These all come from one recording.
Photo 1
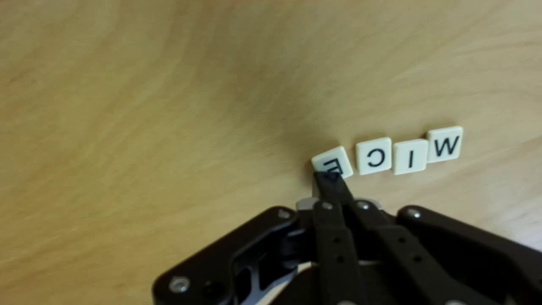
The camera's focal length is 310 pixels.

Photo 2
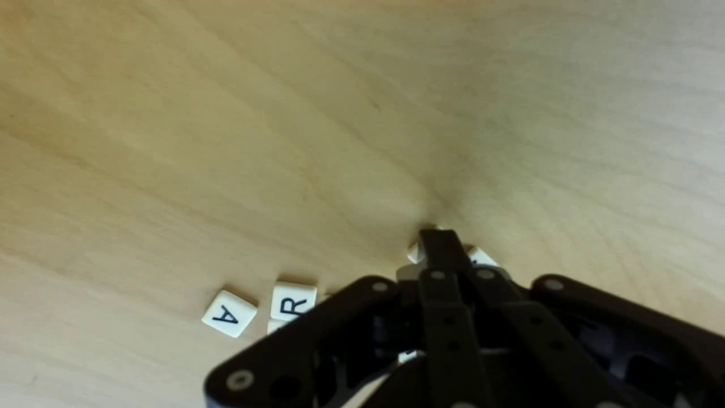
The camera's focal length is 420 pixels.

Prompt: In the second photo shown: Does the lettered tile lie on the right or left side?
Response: left

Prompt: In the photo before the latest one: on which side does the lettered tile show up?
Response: right

